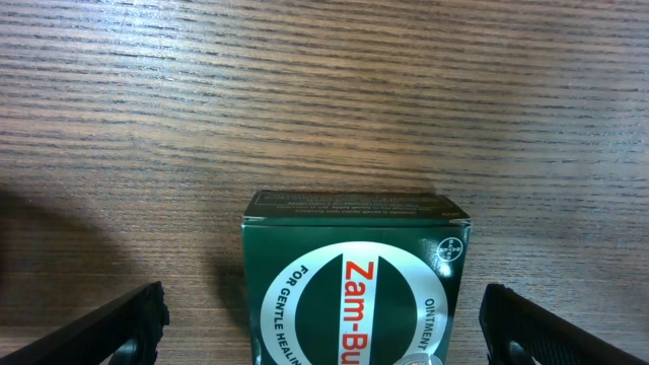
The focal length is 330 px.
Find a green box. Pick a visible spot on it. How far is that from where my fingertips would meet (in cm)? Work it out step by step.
Where the fingertips would meet: pixel (322, 299), depth: about 9.5 cm
Green box: pixel (355, 254), depth: about 9.0 cm
Ahead = object depth - fingertip depth = 9.0 - 9.5 = -0.5 cm
Right of the fingertips: about 0.9 cm
Down from the fingertips: about -1.4 cm
Total distance = sqrt(ahead^2 + right^2 + down^2) = sqrt((-0.5)^2 + 0.9^2 + (-1.4)^2) = 1.7 cm
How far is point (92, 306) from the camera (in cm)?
12.4
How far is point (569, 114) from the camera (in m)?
0.106
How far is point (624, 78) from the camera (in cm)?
10.3
